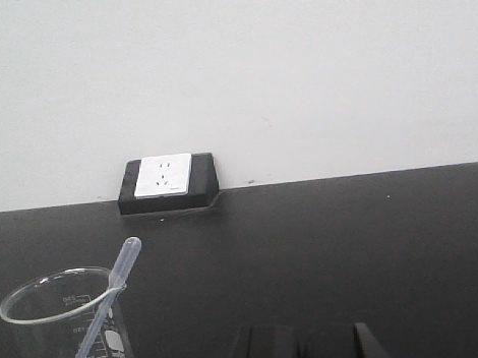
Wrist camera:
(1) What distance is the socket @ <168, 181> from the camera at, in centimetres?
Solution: About 81.1 cm
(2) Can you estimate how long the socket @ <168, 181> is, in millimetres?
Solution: About 152 mm
